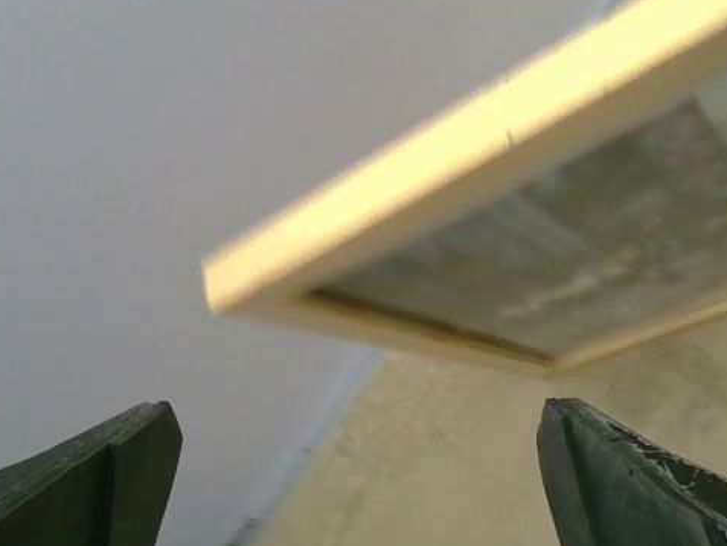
<question>For this image, determine the depth of pixel (x=233, y=64). (in cm)</question>
<answer>50.0 cm</answer>
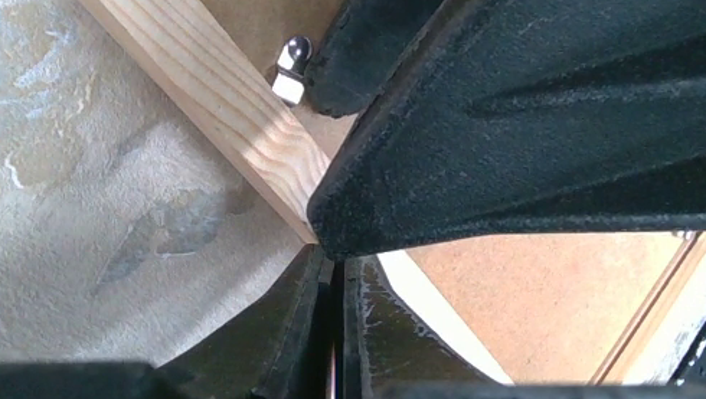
<question>For this image, determine the depth of pixel (x=215, y=133). (in cm)</question>
<answer>12.7 cm</answer>
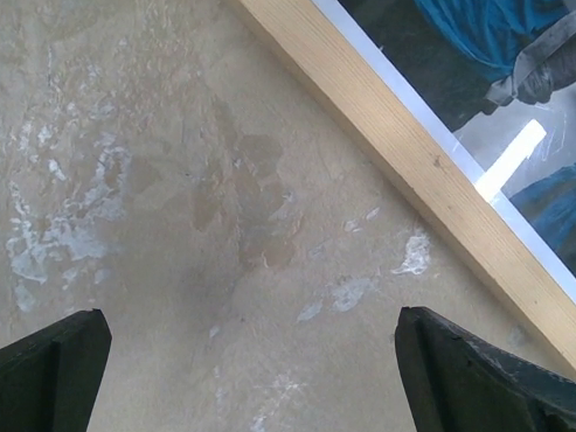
<question>For this image, determine the depth of pixel (x=314, y=28). (in cm)</question>
<answer>19.5 cm</answer>
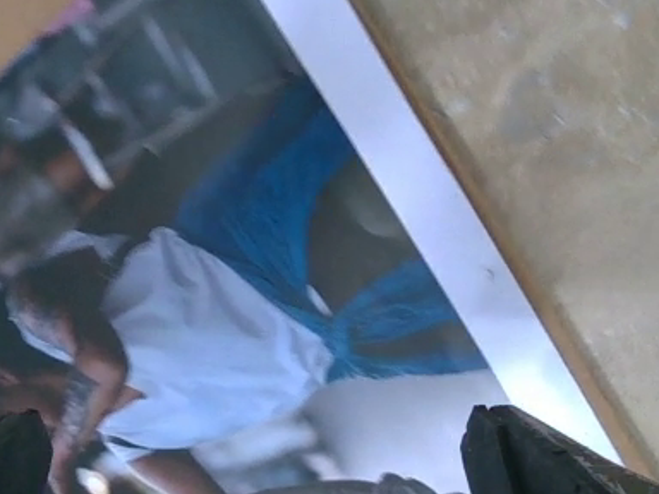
<question>For this image, determine the depth of pixel (x=294, y=419). (in cm)</question>
<answer>20.2 cm</answer>
